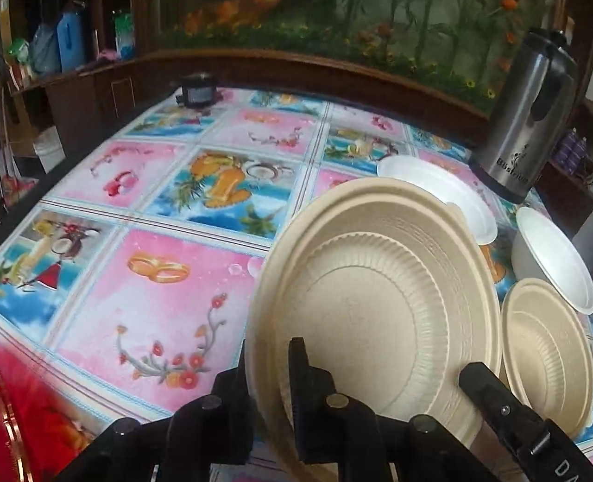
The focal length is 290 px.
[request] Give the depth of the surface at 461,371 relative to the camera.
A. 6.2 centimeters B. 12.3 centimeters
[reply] B.
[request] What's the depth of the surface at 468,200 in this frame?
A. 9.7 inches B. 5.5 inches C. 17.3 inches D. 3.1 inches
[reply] A.
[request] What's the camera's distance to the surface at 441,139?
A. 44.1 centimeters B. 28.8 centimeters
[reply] A.
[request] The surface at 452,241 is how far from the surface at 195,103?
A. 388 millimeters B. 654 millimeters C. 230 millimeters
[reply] A.
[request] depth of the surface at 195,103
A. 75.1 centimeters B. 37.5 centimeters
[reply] B.
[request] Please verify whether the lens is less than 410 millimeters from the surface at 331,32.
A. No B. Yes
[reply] A.
